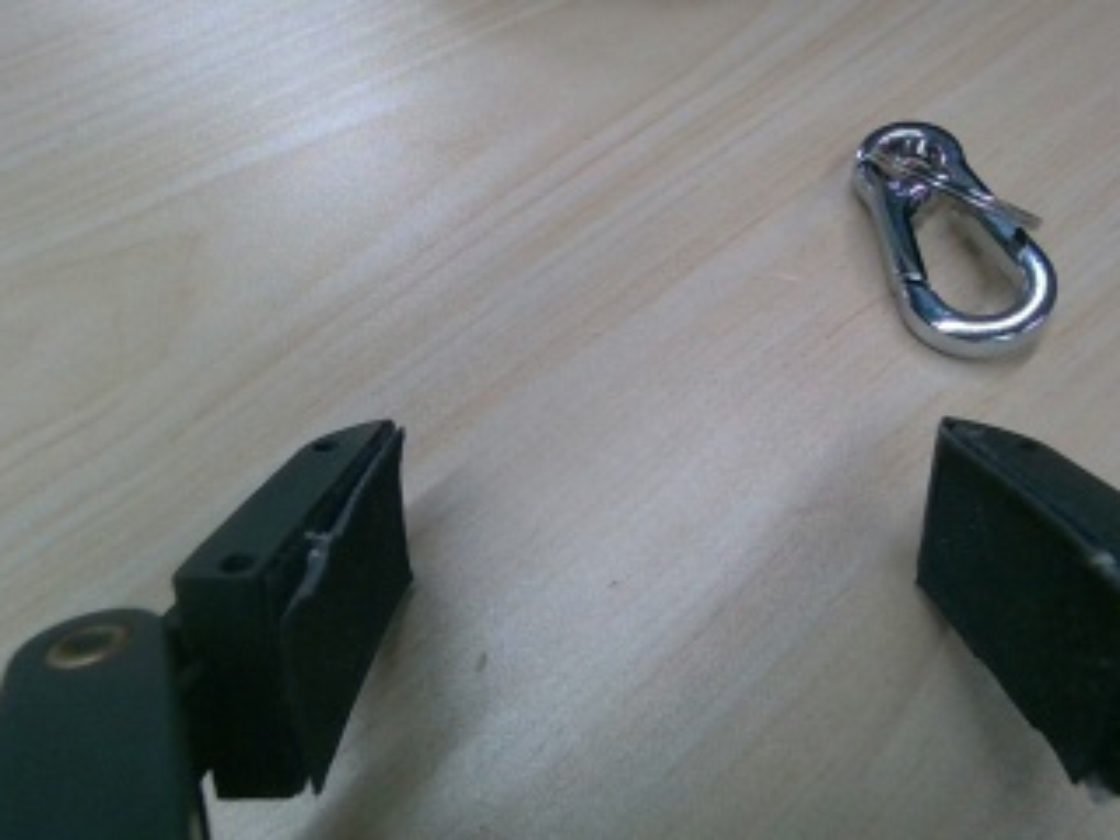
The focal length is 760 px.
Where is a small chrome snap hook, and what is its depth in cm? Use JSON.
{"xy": [915, 169], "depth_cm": 13.4}
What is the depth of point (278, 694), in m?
0.063
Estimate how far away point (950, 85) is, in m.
0.158
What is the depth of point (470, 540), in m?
0.109
